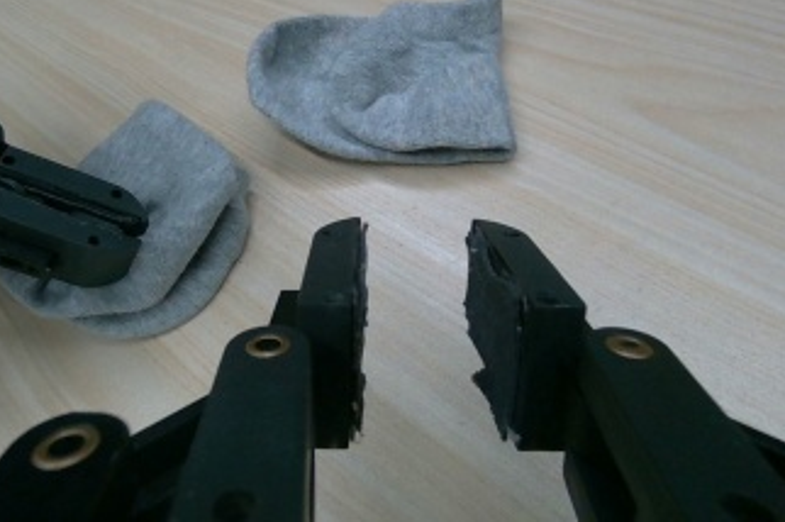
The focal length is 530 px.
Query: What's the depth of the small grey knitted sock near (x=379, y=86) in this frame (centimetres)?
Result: 19.6 cm
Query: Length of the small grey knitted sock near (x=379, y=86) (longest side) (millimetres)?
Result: 89 mm
